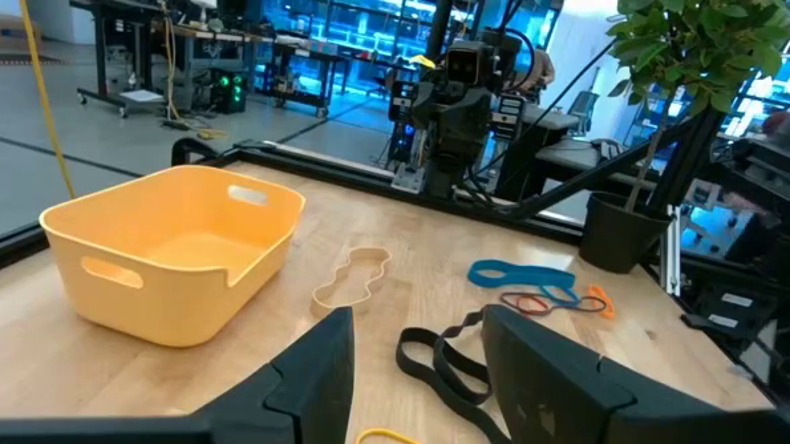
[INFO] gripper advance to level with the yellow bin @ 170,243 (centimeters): 31.7
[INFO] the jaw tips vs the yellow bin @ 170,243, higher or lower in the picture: lower
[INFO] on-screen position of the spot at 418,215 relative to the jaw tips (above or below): above
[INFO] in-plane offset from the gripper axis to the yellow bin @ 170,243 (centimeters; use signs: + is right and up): -22.3, -9.5
